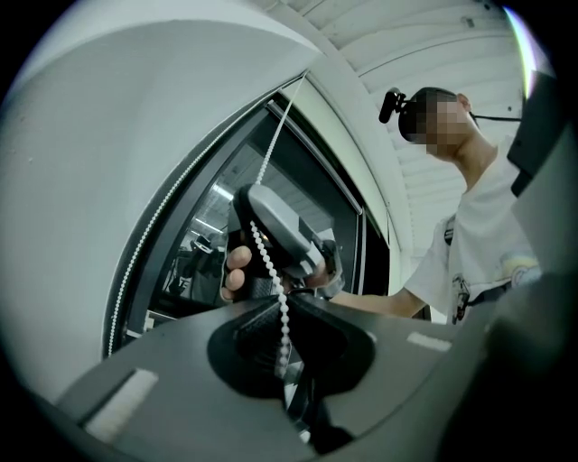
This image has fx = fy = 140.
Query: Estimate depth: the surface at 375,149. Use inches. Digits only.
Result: 39.1
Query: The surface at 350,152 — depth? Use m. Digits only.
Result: 0.810
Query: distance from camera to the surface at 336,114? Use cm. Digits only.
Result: 80.0
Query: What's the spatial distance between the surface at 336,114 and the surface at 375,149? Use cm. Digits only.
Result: 48.9
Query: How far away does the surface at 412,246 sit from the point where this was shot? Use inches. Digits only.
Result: 94.9
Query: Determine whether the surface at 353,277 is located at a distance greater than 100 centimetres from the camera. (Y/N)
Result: N
